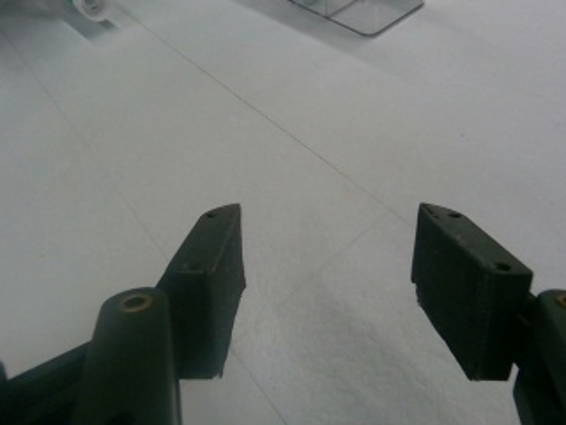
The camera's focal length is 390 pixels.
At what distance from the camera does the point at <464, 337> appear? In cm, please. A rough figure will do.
8 centimetres

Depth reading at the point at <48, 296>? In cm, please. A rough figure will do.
18 centimetres

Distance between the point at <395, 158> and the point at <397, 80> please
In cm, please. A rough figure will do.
6 centimetres

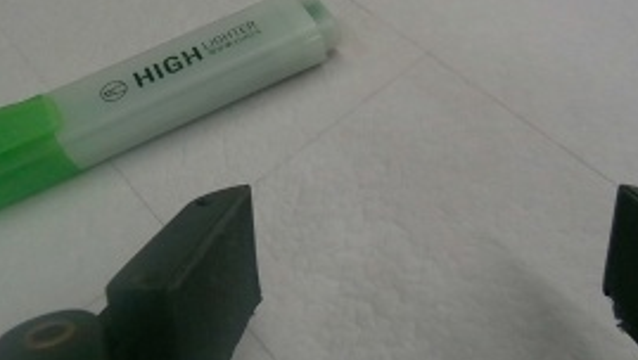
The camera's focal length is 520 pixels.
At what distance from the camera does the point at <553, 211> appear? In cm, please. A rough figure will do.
13 centimetres

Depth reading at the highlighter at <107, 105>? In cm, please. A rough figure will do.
14 centimetres

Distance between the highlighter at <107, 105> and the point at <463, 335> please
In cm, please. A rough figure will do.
11 centimetres

